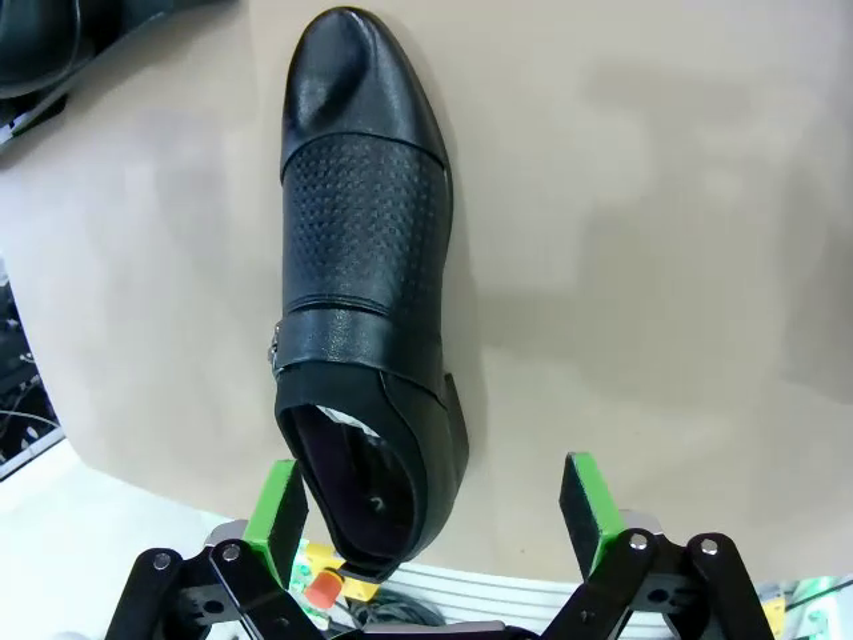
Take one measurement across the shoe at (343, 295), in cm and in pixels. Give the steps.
Real size ≈ 6.9 cm
Opposite edges: (284, 299), (439, 289)
Size in pixels = √((439 − 284)² + (299 − 289)²) = 155 px
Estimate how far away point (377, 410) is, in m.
0.187
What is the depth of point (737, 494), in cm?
23.6
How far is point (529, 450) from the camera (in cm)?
27.3
